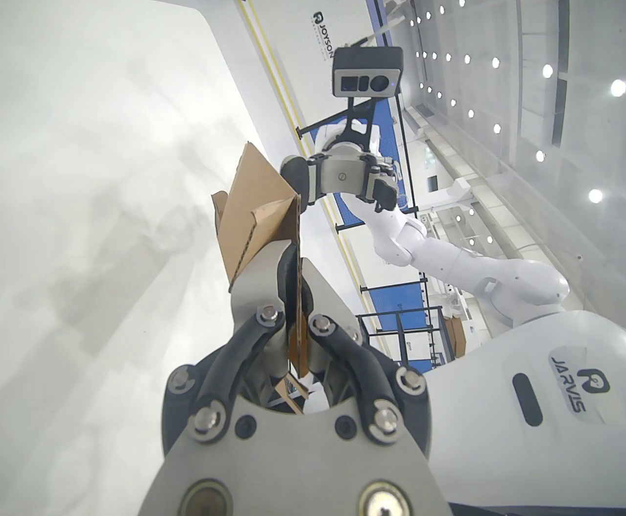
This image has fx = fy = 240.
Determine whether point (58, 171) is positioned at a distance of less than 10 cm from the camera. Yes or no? No
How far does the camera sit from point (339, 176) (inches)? About 10.7 in
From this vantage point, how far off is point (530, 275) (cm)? About 43.8 cm
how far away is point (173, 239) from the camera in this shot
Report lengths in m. About 0.293 m
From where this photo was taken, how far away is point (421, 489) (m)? About 0.045 m
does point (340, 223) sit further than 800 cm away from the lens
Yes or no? No
